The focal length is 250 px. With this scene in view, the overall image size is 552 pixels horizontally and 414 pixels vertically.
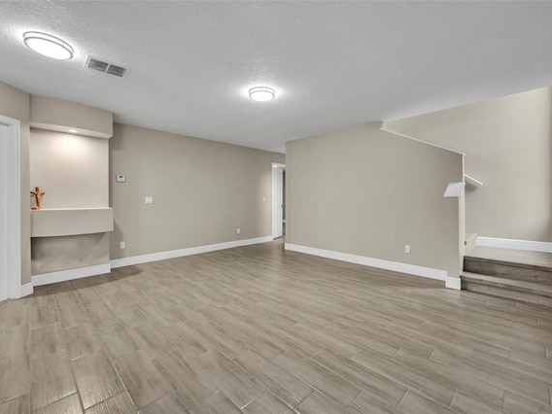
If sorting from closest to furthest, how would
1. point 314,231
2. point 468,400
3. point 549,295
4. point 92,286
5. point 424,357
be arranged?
point 468,400 < point 424,357 < point 549,295 < point 92,286 < point 314,231

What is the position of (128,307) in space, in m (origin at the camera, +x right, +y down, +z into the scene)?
(-1.67, 1.14, 2.92)

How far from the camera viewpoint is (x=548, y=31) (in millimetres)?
2005

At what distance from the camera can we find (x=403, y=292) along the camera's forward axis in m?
3.36

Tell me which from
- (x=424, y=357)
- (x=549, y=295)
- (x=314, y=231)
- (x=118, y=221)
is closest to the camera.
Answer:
(x=424, y=357)

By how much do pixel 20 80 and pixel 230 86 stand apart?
7.79 ft

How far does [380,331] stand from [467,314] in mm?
1121

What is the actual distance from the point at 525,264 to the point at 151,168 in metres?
6.11

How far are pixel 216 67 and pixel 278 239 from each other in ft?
18.6

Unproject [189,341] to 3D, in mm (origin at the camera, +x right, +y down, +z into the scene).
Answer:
(-758, 1175, 2236)

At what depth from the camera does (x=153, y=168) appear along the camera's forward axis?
504 cm

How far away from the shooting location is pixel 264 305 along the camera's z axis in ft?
9.73

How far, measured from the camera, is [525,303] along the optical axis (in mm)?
2938

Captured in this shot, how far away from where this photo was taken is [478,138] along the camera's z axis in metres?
4.68

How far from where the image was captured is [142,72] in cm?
272

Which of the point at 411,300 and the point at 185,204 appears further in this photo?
the point at 185,204

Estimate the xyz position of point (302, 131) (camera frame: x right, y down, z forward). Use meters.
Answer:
(0.54, -1.52, 5.14)

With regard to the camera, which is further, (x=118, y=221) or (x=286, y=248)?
(x=286, y=248)

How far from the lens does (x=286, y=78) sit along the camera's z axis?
282cm

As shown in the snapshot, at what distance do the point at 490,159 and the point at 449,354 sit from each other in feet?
13.5

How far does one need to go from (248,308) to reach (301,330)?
741mm

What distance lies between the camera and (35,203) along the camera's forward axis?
366 cm

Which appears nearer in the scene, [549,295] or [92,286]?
[549,295]
